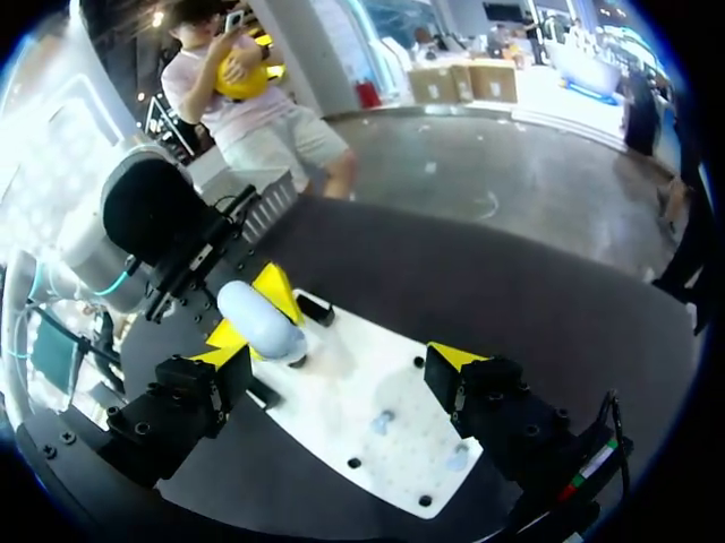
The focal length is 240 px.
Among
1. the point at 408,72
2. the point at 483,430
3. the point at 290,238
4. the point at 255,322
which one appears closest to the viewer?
the point at 483,430

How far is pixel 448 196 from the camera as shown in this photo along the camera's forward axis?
1.393 meters

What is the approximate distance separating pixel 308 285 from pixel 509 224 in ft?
4.040

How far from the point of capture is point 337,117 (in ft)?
9.727

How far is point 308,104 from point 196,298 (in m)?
3.464

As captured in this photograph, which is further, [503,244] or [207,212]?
[503,244]

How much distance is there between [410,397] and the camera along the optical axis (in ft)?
0.647

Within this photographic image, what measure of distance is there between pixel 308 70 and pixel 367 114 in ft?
3.403

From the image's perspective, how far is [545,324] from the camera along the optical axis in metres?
0.184

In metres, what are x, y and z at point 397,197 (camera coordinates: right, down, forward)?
(0.326, -0.448, 1.552)

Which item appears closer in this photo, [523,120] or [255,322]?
[255,322]

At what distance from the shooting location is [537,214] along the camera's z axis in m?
1.048

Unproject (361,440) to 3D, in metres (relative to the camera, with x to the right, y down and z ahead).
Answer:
(0.013, 0.171, 0.185)

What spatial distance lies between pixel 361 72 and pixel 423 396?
11.652 ft

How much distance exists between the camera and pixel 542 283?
8.27 inches

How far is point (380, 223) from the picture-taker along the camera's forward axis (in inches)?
14.32

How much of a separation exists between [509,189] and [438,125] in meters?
1.275

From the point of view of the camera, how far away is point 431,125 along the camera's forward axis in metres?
2.105

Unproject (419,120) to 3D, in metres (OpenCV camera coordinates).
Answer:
(0.800, -1.615, 2.267)

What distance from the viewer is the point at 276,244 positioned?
1.393 ft

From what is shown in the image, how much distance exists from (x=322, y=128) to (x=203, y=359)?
3.321ft

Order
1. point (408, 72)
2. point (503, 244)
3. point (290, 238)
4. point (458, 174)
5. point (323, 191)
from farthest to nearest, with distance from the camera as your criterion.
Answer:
1. point (408, 72)
2. point (458, 174)
3. point (323, 191)
4. point (290, 238)
5. point (503, 244)

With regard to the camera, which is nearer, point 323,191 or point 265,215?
point 265,215
